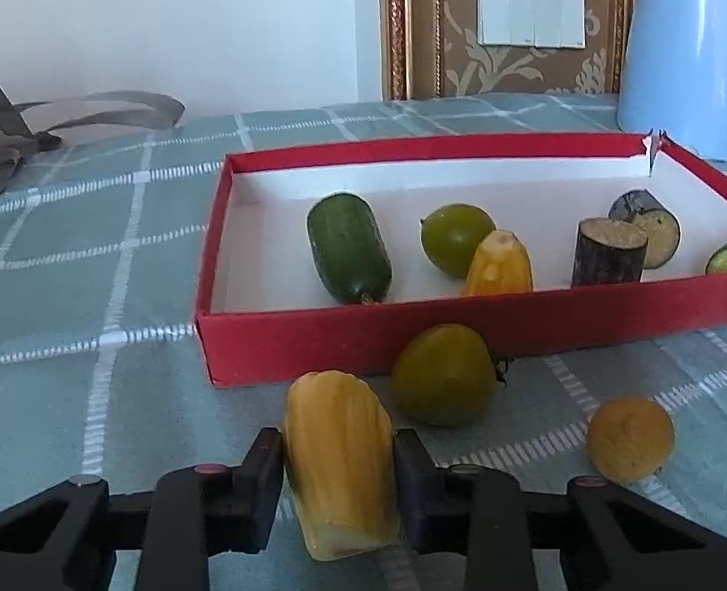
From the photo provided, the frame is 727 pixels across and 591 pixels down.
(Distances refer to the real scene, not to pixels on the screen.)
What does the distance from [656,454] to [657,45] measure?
0.47 m

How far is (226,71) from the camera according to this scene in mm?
691

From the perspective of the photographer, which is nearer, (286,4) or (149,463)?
(149,463)

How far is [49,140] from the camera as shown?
546mm

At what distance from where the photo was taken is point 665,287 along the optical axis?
0.21 meters

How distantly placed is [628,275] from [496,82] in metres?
0.56

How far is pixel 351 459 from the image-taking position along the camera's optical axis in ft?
0.42

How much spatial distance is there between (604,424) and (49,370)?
217 mm

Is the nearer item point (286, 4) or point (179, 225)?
point (179, 225)

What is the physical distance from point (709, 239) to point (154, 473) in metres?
0.33

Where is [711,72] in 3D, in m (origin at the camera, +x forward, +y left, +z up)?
(0.449, -0.340, 0.217)

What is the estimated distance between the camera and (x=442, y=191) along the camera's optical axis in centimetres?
36.7

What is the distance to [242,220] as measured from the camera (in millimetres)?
336

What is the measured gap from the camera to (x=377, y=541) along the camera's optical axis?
126 mm

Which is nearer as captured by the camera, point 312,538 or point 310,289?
point 312,538

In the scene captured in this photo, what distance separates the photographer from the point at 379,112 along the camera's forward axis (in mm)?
567

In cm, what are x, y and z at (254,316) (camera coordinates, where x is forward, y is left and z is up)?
(19.5, 3.8, -0.7)

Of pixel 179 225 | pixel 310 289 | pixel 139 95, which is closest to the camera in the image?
pixel 310 289

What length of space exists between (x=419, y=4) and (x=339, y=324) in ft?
1.87

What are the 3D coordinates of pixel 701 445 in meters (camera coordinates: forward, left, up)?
(0.180, -0.126, -0.055)

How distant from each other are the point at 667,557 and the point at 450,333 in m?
0.13

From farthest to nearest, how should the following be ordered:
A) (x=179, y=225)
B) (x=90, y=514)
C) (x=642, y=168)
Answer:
1. (x=642, y=168)
2. (x=179, y=225)
3. (x=90, y=514)

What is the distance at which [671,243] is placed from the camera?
27.4cm
